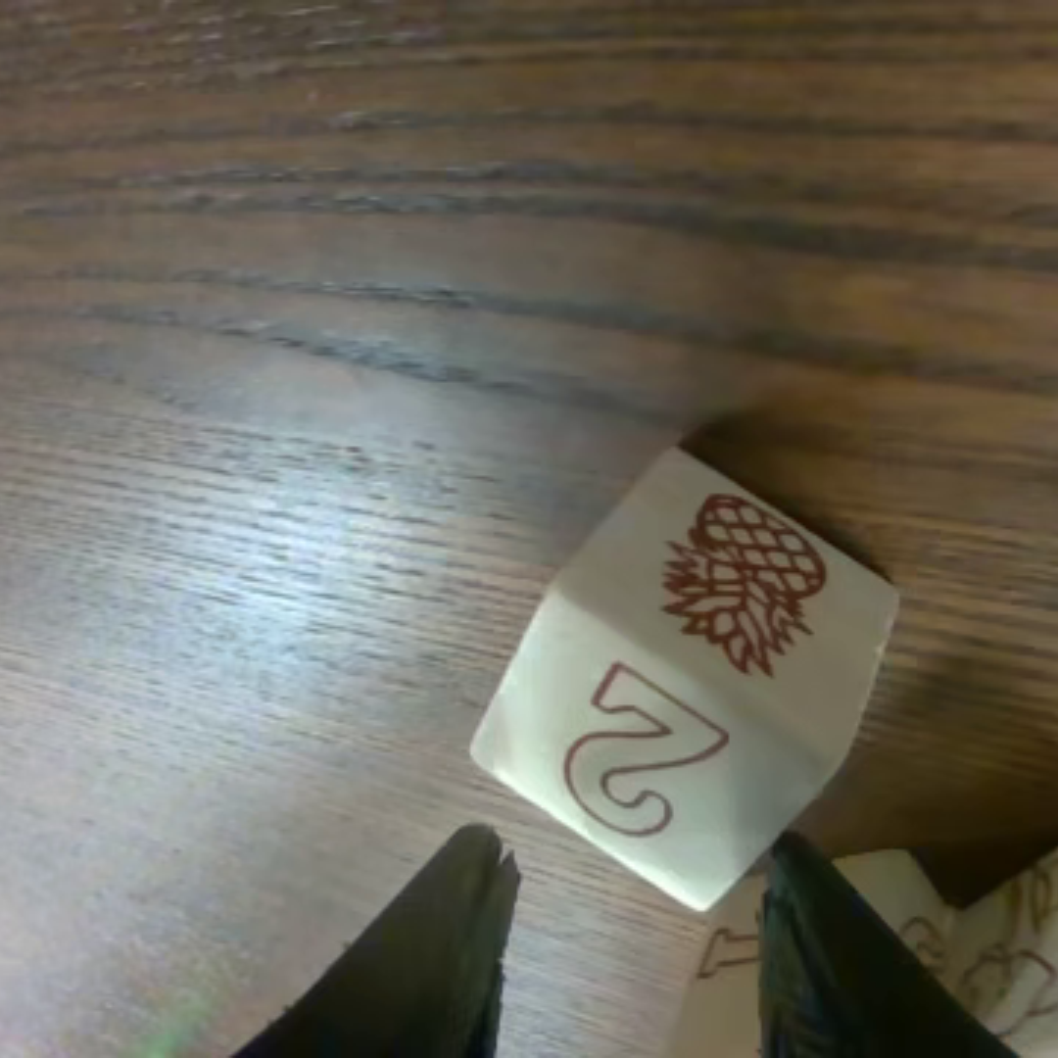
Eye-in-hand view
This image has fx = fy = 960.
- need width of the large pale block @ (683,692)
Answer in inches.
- 1.2 inches.
